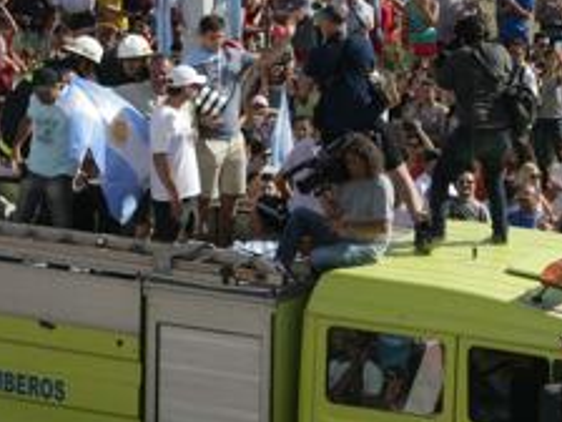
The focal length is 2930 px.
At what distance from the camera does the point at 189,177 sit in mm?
19728

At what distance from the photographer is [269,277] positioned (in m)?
17.0

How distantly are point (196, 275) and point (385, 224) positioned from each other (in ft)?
3.78

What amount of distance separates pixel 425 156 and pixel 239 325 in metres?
5.76

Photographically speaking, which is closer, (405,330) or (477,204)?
(405,330)

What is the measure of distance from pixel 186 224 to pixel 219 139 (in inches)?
37.8

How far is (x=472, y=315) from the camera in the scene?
53.8 feet

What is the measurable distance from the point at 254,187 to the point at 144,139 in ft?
6.09

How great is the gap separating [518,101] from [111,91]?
3.28 meters

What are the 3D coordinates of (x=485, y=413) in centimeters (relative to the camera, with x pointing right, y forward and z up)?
(115, 1649, -114)

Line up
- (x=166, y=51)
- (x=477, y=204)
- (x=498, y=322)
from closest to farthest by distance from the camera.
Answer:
(x=498, y=322)
(x=477, y=204)
(x=166, y=51)

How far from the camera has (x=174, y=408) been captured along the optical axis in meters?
17.3

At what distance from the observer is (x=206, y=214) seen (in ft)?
66.9

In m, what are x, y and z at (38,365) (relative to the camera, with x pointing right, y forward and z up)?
(-1.46, 17.73, -0.93)

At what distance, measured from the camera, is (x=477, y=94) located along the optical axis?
58.9 ft

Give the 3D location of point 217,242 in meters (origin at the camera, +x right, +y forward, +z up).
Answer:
(-0.44, 20.08, -0.21)

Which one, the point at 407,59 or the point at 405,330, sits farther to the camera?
the point at 407,59

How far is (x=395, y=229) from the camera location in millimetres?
18084

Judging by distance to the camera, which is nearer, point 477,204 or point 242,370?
point 242,370

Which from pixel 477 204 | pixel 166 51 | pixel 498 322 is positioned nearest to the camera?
pixel 498 322

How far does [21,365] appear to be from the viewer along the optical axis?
58.3 feet

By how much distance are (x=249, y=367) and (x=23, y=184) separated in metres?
3.09

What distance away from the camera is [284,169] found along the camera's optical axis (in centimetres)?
2117
